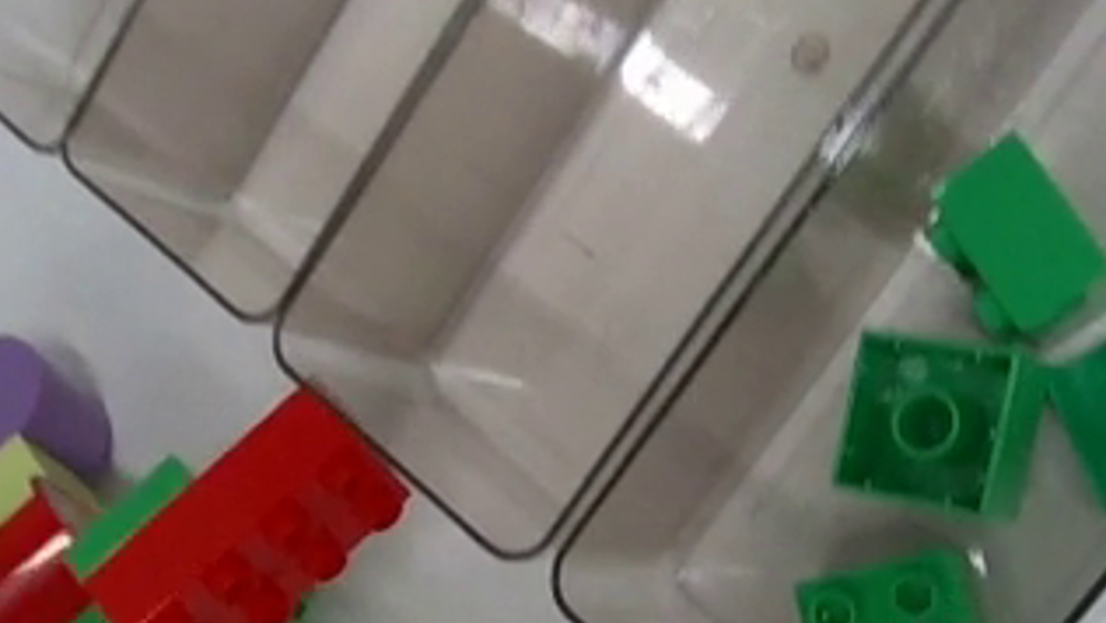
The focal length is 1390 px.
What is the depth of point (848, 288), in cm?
28.5
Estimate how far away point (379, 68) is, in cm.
35.1
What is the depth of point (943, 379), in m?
0.26
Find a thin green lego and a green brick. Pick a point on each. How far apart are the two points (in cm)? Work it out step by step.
Thin green lego: at (1009, 232), depth ~ 24.7 cm
Green brick: at (939, 418), depth ~ 26.4 cm
Offset across the image ~ 3.3 cm
Depth offset = 26.4 - 24.7 = 1.7 cm
Distance = sqrt(offset across the image**2 + depth offset**2) = sqrt(3.3**2 + 1.7**2) = 3.7 cm
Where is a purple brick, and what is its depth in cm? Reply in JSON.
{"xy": [1, 390], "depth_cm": 35.7}
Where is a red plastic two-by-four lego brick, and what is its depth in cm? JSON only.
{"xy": [264, 530], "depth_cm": 30.1}
